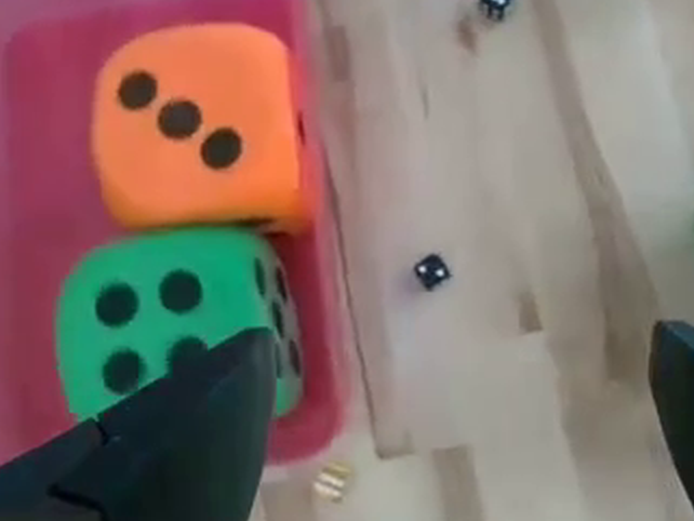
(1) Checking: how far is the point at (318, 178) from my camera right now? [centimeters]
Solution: Close to 31.1 cm.
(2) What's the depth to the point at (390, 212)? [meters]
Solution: 0.346 m or so.
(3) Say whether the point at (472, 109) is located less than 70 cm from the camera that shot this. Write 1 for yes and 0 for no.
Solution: 1
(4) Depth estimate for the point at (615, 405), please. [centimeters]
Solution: Close to 31.4 cm.
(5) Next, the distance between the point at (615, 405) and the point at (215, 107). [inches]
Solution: It comes to 8.6 in.
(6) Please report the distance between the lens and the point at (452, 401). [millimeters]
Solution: 327 mm, roughly.
